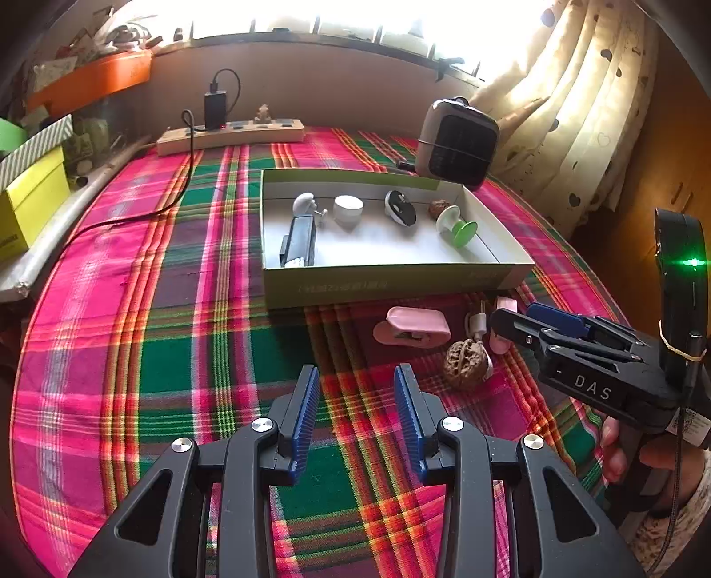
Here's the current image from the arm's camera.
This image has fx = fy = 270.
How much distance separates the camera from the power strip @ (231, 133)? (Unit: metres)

The power strip @ (231, 133) is at a depth of 0.35 metres.

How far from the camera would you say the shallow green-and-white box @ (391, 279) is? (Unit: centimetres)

Looking through the camera, the shallow green-and-white box @ (391, 279) is about 18 centimetres away.

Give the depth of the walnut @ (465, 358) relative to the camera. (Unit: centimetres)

Relative to the camera, the walnut @ (465, 358) sits at a depth of 15 centimetres.

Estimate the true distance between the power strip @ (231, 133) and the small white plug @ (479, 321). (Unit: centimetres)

The distance of the power strip @ (231, 133) from the small white plug @ (479, 321) is about 44 centimetres.

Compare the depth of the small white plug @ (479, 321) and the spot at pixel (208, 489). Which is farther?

Of the pair the small white plug @ (479, 321) and the spot at pixel (208, 489), the one farther out is the small white plug @ (479, 321).

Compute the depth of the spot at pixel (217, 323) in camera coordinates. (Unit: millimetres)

The camera sees the spot at pixel (217, 323) at a depth of 161 millimetres.

